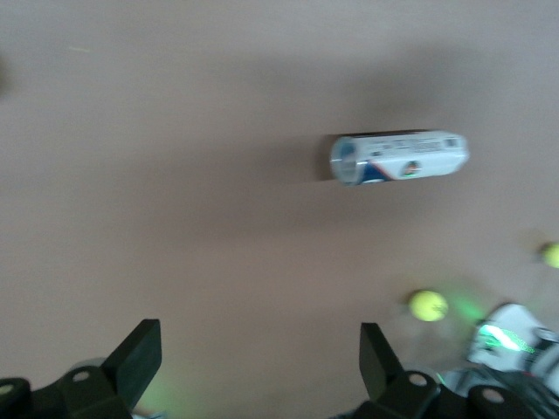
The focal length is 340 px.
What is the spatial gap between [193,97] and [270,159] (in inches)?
5.48

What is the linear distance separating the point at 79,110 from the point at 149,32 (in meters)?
0.12

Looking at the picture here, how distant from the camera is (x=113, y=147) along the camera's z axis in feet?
1.38

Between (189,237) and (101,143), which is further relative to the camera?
(189,237)

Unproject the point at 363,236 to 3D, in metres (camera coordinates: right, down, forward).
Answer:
(0.155, 0.045, 0.645)

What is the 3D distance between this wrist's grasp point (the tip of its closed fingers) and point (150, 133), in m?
0.35

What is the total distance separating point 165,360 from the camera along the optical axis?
0.60m

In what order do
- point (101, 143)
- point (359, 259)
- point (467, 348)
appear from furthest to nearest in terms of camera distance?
point (467, 348)
point (359, 259)
point (101, 143)

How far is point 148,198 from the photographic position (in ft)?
1.53

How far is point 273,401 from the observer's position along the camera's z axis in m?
0.77

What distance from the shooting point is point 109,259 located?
0.48m

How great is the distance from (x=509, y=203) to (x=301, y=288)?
52.5cm

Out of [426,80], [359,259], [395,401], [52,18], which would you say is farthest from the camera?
[359,259]

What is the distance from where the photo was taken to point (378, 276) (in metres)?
0.71

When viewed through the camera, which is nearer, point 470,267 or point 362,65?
point 362,65

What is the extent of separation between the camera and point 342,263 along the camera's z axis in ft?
2.15

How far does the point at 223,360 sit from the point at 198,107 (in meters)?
0.47

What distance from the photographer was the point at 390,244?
682 mm

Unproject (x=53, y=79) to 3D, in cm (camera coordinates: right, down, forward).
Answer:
(-25.3, -14.8, 37.1)

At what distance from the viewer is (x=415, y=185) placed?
0.64m

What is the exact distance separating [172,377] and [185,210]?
1.118 ft

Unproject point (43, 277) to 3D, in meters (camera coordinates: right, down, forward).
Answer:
(-0.327, 0.087, 0.459)

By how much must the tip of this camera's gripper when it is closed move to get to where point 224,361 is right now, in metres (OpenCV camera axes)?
(-0.102, 0.226, 0.489)

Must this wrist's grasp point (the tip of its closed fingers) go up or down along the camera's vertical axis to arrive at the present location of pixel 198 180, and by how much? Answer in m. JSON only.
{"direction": "up", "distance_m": 0.109}

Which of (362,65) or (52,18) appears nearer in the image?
(52,18)

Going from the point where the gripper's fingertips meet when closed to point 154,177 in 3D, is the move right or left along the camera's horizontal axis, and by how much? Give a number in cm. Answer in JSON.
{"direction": "left", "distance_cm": 16.2}

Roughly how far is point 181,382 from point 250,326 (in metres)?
0.17
